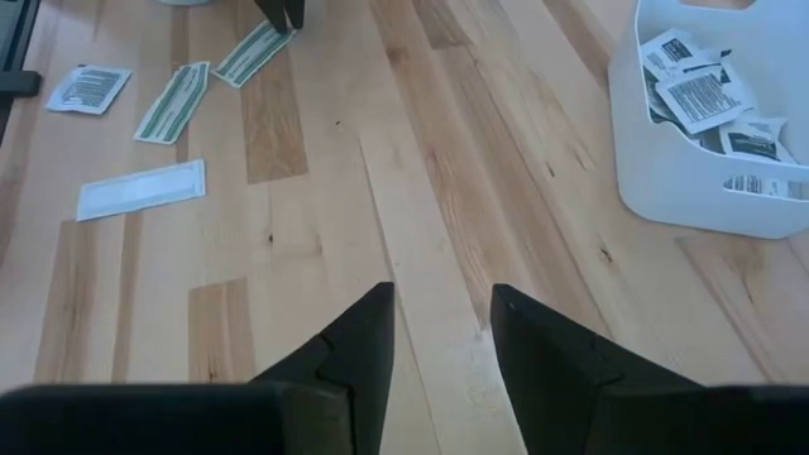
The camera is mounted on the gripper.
Q: What is the lateral distance, with direction, from the gripper tips to the small white packet near 89,89?
A: 289 mm left
Q: In the robot's wrist image, does the tool tip move up or down to aim at the small white packet near 89,89?
A: up
Q: How far forward of the tool tip is the small white packet near 89,89, along the tool axis?
A: 277 mm
